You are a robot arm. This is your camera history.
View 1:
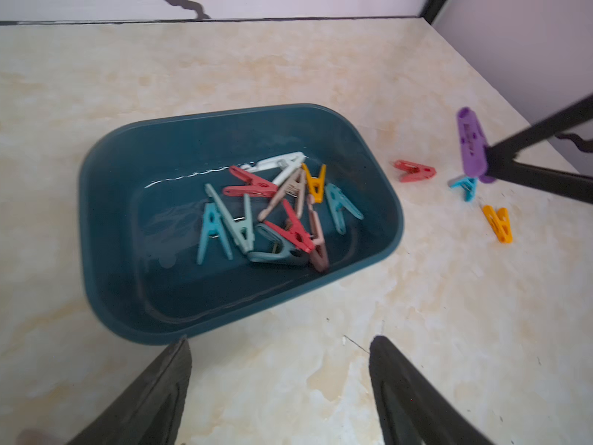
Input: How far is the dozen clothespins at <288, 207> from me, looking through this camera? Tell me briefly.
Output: Somewhere near 24.2 centimeters.
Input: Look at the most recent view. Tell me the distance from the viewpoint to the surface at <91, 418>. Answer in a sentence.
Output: The camera is 16.0 centimeters from the surface at <91, 418>.
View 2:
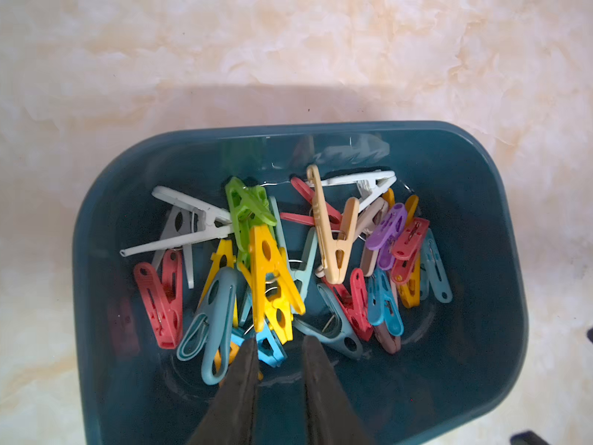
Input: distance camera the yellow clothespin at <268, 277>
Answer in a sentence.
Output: That's 16.1 centimeters.
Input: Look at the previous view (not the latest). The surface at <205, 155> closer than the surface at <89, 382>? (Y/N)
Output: N
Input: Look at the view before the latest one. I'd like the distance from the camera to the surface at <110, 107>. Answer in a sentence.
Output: That's 26.3 centimeters.
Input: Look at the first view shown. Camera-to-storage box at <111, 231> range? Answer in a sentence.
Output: The camera is 18.1 centimeters from the storage box at <111, 231>.
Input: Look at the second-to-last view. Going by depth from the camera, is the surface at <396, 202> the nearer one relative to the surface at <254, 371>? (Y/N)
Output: N
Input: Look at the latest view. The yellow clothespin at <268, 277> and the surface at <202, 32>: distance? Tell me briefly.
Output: Best guess: 17.8 centimeters.
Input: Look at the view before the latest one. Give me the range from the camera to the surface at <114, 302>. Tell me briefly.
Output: 15.1 centimeters, roughly.
